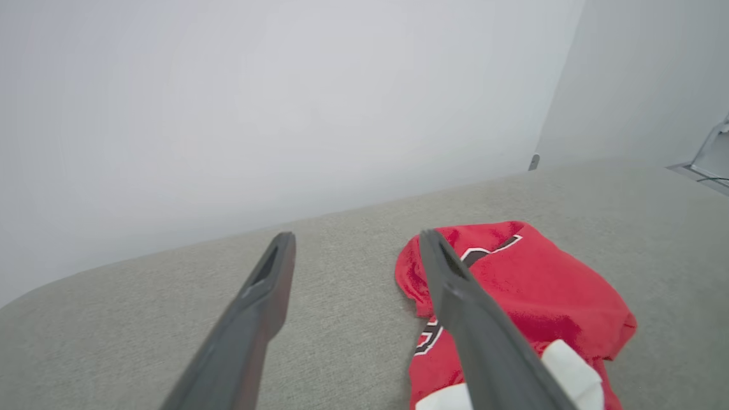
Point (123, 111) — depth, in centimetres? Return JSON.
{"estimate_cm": 39.4}

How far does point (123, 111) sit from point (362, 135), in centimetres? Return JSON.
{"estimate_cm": 35.5}

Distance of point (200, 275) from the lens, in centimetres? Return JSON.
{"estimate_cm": 36.0}

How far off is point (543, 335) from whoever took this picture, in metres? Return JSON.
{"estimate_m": 0.233}

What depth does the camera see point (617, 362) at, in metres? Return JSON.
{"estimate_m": 0.271}

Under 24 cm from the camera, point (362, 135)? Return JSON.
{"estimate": false}

